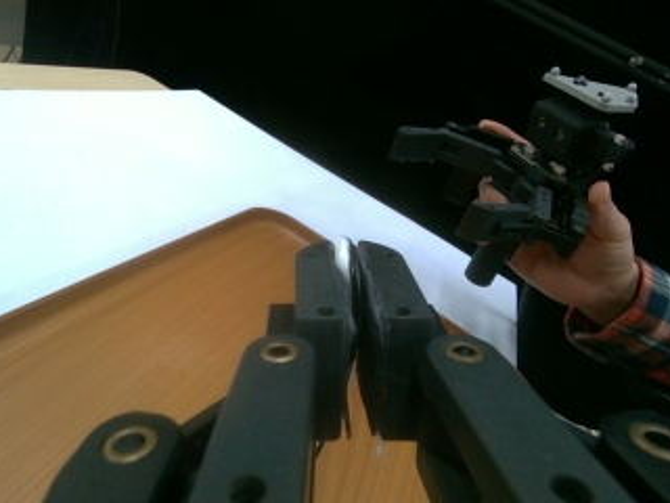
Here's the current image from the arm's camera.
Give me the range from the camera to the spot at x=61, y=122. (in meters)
0.372 metres
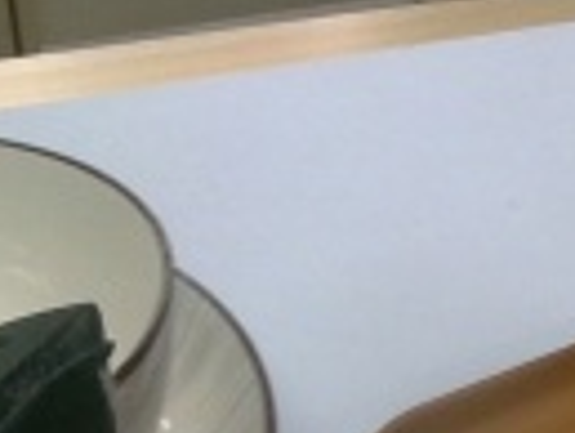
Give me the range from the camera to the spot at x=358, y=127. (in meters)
0.399 metres
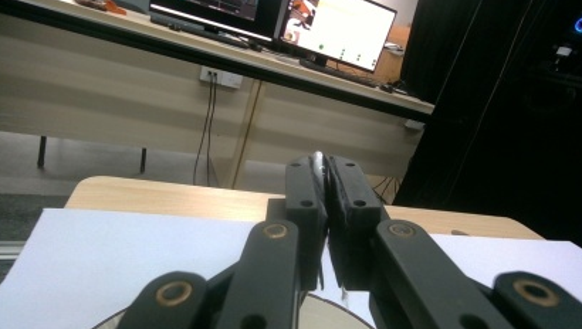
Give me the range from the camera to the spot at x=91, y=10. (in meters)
0.886 metres
